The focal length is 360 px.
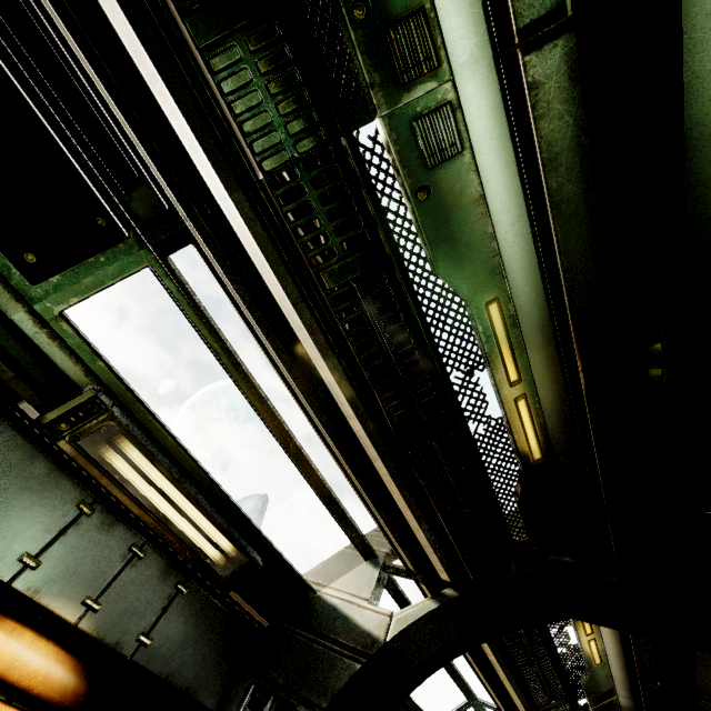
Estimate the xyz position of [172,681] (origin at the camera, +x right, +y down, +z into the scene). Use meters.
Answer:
(-1.44, 2.57, 2.80)

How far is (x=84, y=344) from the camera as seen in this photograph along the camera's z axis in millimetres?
2246

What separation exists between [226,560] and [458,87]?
3653mm

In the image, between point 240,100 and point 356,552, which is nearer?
point 240,100

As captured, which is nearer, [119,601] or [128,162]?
[128,162]

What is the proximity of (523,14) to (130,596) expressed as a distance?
13.9 feet

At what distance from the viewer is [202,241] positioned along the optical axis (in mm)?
1970

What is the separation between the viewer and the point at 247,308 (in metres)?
2.15

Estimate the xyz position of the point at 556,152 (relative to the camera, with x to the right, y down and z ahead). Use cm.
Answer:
(104, -105, 183)

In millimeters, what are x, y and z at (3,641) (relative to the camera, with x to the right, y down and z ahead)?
(-2115, 1721, 2139)

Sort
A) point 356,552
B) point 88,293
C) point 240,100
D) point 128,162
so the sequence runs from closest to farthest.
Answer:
point 240,100
point 128,162
point 88,293
point 356,552

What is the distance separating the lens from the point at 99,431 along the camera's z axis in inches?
95.7

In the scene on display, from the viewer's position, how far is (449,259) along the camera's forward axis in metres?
1.95

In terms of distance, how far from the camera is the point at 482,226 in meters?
1.92

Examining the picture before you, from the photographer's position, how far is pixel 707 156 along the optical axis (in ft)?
5.33

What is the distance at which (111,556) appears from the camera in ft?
8.45

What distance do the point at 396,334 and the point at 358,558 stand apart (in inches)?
108

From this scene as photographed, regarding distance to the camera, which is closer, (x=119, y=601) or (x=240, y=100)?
(x=240, y=100)

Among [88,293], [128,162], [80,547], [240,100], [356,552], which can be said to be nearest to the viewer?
[240,100]

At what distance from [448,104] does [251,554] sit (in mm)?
3467

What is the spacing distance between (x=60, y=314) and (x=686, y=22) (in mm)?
3382

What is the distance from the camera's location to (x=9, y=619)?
2.20m

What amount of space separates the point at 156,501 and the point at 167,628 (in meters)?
1.09
